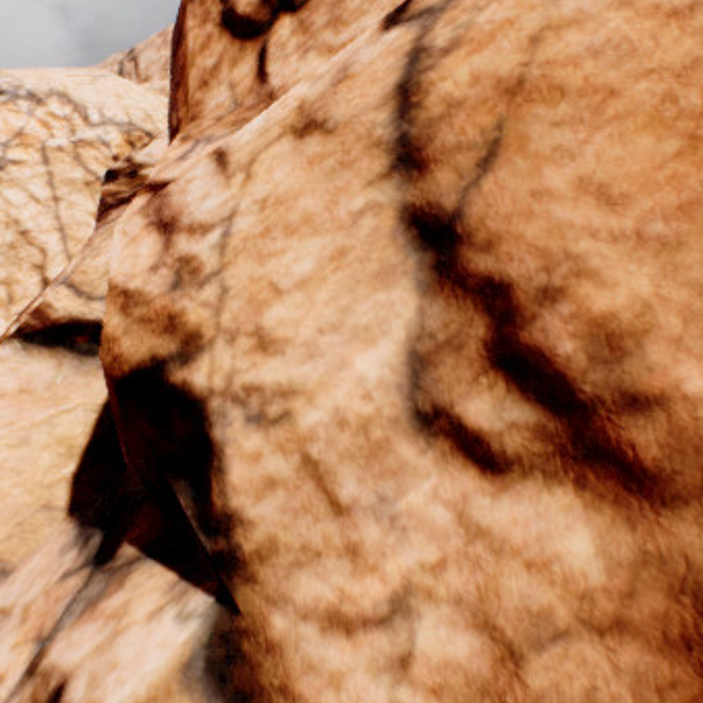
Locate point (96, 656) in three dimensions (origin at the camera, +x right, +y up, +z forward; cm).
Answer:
(-130, -150, 352)

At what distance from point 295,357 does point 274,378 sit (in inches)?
6.2

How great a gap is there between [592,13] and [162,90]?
37813 mm

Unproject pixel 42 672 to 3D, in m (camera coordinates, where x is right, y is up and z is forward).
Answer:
(-1.64, -1.65, 3.64)

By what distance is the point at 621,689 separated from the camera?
9.12 feet

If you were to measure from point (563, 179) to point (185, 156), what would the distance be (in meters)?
3.57

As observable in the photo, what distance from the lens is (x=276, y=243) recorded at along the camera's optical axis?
3682 mm

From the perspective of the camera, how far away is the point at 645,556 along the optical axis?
9.08ft

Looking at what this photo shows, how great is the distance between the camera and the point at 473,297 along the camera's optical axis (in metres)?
3.17

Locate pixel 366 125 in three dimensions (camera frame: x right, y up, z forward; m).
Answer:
(0.08, 1.28, 3.62)

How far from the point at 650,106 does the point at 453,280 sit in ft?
3.63

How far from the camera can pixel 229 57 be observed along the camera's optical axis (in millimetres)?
6411

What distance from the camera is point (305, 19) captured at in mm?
5596

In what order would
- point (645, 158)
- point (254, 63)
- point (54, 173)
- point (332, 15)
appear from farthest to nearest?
point (54, 173) → point (254, 63) → point (332, 15) → point (645, 158)

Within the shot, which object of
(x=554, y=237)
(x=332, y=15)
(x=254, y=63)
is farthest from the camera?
(x=254, y=63)

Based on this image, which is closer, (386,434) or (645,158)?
(645,158)

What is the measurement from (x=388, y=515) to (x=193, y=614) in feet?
3.81

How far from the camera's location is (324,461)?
3327 millimetres

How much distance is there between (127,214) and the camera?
4979mm

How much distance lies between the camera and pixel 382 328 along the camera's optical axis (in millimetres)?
3317

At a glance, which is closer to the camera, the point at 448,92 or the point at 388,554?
the point at 388,554

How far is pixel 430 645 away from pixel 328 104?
286cm
